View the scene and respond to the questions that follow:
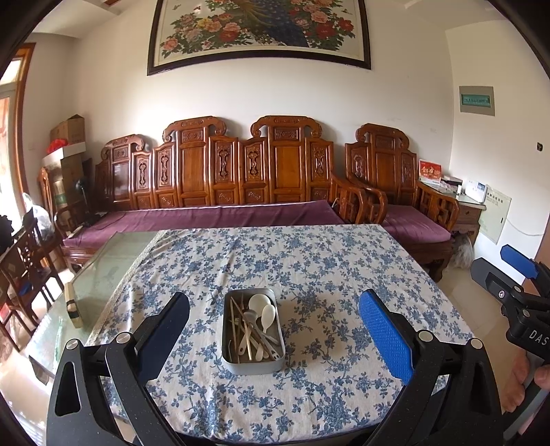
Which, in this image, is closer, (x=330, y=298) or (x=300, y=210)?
(x=330, y=298)

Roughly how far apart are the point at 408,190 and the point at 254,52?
165.6 centimetres

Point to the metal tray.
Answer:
(252, 362)

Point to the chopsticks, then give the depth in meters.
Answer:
[237,326], 0.439 meters

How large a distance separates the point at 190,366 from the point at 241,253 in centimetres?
44.5

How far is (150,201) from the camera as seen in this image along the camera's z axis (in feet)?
4.841

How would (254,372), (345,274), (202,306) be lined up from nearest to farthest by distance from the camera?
(254,372)
(202,306)
(345,274)

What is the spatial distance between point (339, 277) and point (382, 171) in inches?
49.35

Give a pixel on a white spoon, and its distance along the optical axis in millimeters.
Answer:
(269, 314), 478 millimeters

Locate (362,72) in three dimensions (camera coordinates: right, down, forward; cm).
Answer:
(69.6, -127.1, 120.2)

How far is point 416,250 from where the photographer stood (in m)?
1.054

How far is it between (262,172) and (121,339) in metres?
1.487

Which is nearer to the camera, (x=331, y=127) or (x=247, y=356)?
(x=247, y=356)

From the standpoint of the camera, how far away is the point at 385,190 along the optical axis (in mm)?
1516

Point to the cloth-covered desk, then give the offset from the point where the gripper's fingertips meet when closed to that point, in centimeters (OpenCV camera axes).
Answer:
(309, 261), offset (11.7, 5.9, 57.0)

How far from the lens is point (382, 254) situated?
728 mm

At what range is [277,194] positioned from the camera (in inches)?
59.55

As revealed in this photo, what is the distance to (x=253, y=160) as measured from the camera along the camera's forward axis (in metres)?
1.448

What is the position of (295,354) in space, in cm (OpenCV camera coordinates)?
(4.4, 25.8, 39.4)

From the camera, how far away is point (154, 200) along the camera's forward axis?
1.473 m

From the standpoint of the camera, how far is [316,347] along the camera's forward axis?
41.0 cm
